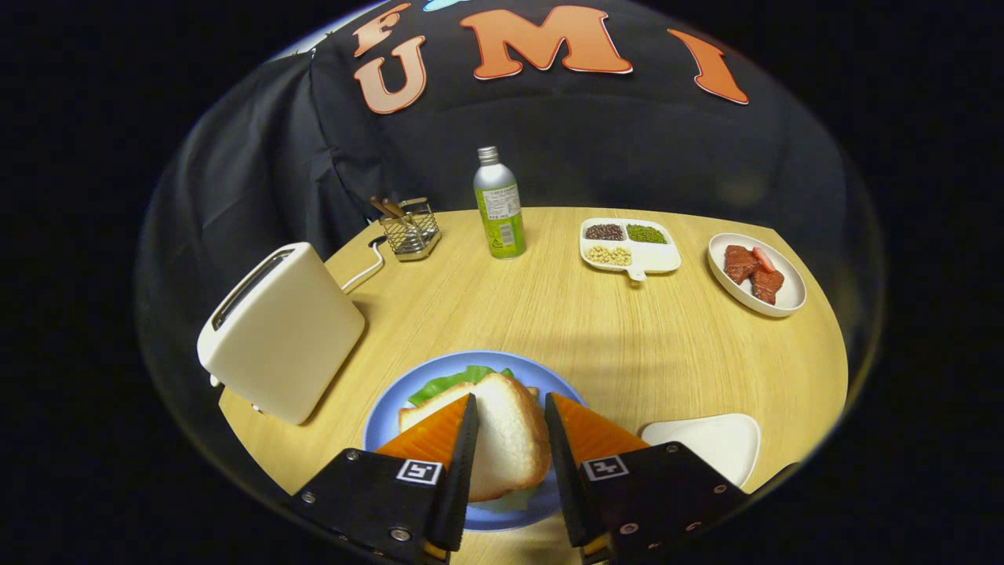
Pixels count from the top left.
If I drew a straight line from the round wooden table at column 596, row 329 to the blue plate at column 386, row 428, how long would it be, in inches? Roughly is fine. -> I get 10 inches.
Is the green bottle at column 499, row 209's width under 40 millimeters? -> No
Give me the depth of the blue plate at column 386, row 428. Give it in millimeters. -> I'd say 179 millimeters.
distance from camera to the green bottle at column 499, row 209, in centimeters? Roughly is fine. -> 34 centimeters or so.
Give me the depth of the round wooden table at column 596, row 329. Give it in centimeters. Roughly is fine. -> Approximately 27 centimeters.
